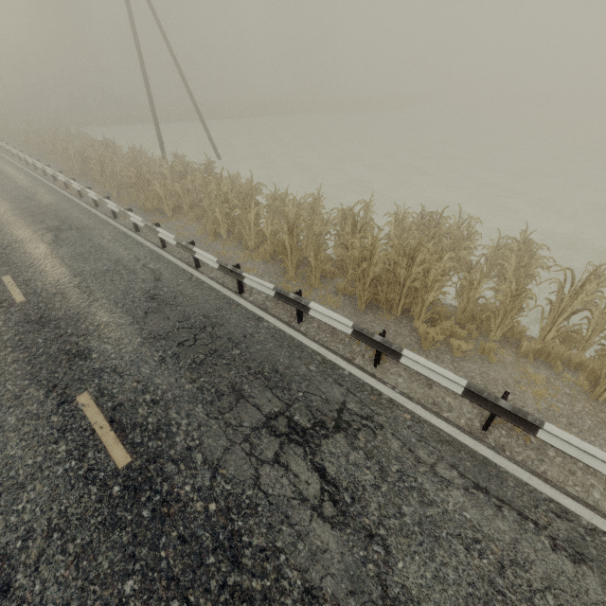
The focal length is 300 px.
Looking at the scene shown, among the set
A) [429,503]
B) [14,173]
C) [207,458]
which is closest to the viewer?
[429,503]

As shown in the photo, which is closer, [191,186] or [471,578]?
[471,578]

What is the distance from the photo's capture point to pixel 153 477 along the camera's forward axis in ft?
13.5

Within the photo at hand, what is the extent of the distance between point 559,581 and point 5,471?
7.05 metres

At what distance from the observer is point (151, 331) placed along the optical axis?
6.51m

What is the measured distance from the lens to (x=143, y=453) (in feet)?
14.4

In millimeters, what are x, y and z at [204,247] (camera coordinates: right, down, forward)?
(-3345, -1872, 10242)

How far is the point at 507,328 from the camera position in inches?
245

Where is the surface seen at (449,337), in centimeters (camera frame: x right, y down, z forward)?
(322, 76, 668)

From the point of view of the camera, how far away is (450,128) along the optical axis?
34938mm

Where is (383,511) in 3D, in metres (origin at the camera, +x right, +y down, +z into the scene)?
(1.01, 2.63, 3.82)

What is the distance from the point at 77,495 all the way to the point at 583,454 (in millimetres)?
6519

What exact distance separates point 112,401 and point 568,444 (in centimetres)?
674

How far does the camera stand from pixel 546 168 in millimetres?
21109

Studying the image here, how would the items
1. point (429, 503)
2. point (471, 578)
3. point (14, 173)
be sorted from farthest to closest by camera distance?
point (14, 173) > point (429, 503) > point (471, 578)

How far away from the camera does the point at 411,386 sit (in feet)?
18.3

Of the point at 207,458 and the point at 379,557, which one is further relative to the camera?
the point at 207,458

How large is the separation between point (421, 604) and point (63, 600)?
3.74m

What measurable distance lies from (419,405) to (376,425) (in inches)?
36.5

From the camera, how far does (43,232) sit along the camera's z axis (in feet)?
35.1

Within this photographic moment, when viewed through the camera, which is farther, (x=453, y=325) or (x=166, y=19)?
(x=166, y=19)

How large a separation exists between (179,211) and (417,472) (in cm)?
1247
